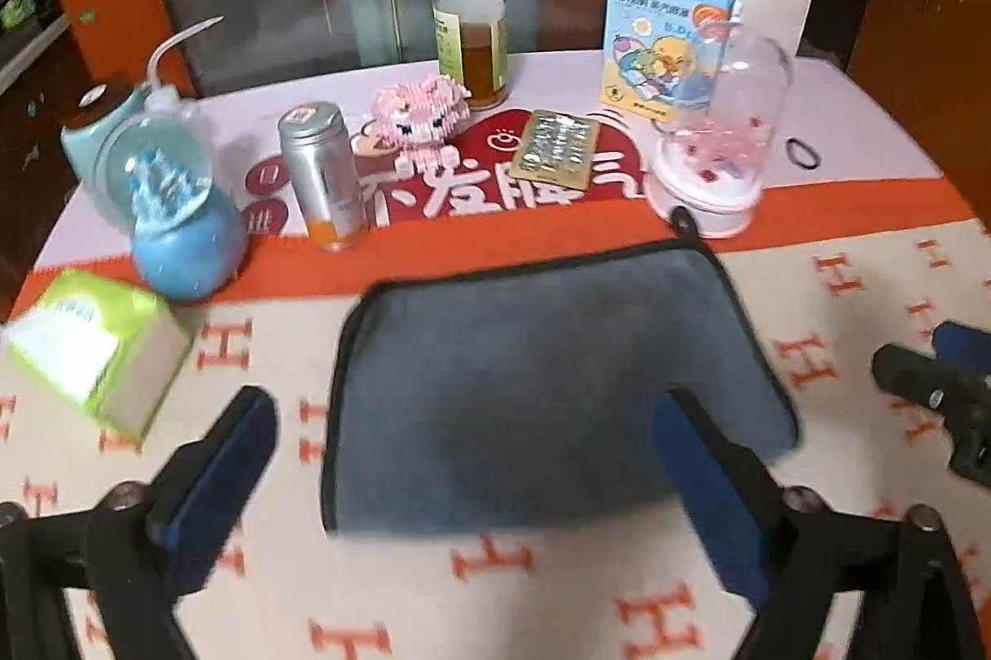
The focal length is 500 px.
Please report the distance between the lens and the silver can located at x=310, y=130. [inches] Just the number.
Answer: 13.3
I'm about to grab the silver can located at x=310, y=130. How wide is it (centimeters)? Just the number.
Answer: 5.0
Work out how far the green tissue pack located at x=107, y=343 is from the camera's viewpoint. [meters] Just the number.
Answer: 0.278
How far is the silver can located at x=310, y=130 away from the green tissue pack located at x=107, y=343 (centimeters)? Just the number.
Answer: 21.0
